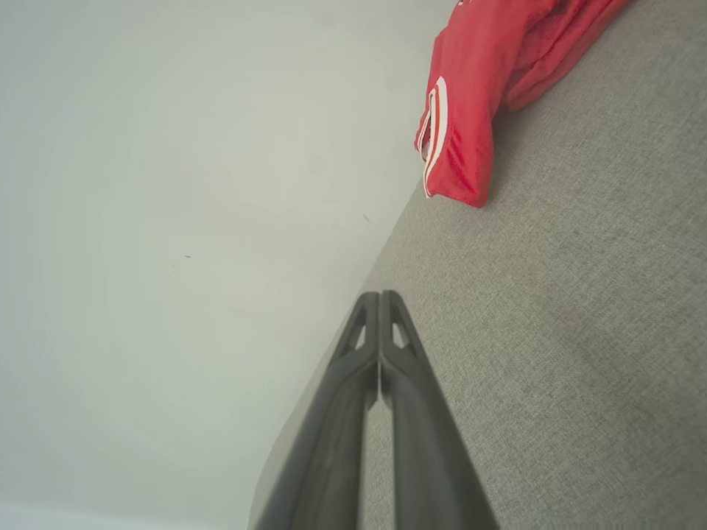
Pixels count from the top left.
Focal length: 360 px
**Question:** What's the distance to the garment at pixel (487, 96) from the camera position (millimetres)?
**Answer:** It's roughly 230 millimetres from the lens.

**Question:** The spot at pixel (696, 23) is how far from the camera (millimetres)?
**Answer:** Estimated at 159 millimetres.

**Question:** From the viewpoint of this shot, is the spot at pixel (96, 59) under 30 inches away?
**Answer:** yes

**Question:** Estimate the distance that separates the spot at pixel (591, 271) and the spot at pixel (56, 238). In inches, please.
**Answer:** I'd say 29.4 inches.

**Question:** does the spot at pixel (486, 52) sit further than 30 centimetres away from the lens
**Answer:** no

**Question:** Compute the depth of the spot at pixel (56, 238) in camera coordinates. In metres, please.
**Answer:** The depth is 0.617 metres.

